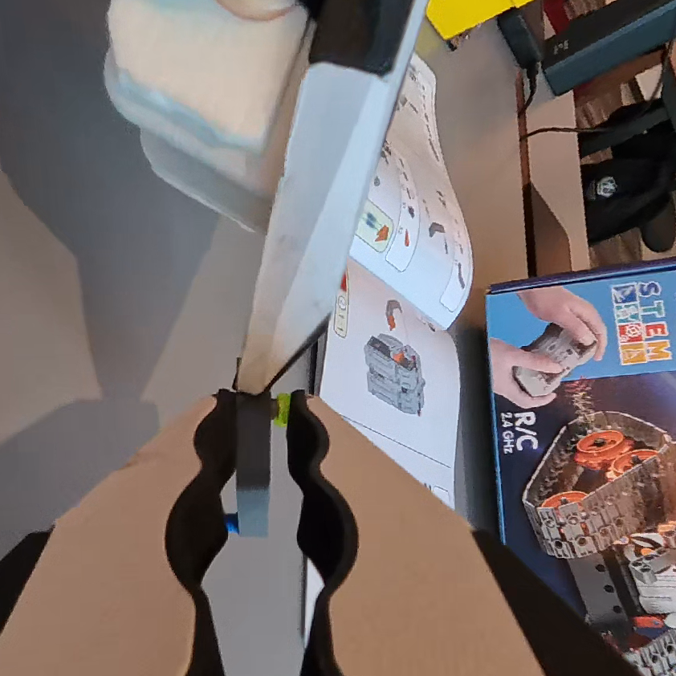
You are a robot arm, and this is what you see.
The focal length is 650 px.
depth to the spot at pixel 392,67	12.6 centimetres
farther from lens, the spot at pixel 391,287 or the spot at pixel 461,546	the spot at pixel 391,287
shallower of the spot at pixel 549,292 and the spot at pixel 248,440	the spot at pixel 248,440
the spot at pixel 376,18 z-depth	12.4 centimetres
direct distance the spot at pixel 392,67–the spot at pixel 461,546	8.4 centimetres
